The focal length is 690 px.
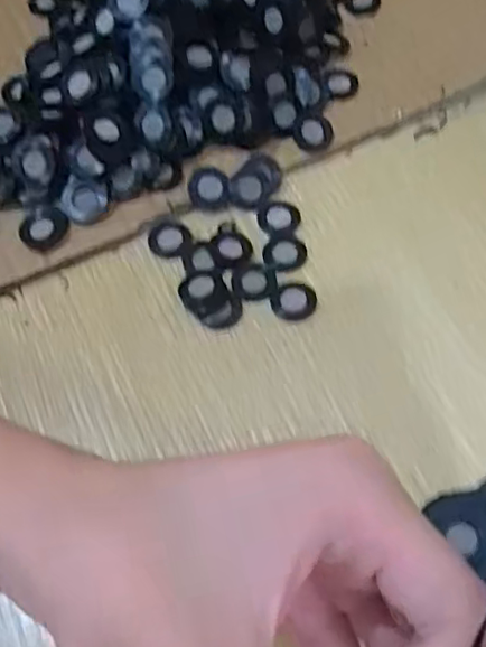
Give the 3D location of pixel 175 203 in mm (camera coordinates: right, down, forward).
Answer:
(-29, -52, 309)

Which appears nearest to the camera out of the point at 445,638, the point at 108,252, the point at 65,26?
the point at 445,638

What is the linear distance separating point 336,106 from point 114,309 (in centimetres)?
14.4

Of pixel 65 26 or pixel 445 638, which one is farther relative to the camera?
pixel 65 26

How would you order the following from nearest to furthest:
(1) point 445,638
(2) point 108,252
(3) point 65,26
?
(1) point 445,638 < (2) point 108,252 < (3) point 65,26

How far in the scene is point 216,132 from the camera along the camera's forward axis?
0.319 meters

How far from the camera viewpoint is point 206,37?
32.5cm

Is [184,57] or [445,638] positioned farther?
[184,57]

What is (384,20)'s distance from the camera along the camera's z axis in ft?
1.194

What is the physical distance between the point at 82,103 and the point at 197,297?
0.105 metres

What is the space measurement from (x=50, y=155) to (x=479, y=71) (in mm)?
211

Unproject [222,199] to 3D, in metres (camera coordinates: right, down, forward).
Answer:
(-0.008, -0.054, 0.311)

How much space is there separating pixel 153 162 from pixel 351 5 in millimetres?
147

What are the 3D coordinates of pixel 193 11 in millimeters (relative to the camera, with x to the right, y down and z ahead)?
(-21, -139, 322)

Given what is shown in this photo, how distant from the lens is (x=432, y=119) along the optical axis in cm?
33.4

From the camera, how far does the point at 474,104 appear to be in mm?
339

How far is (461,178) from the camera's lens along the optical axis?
0.313 meters

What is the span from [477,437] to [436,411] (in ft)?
0.057

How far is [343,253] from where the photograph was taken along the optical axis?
0.292 meters

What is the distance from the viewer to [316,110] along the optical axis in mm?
327

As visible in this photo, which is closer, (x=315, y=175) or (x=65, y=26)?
(x=315, y=175)

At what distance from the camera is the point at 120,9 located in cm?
32.8
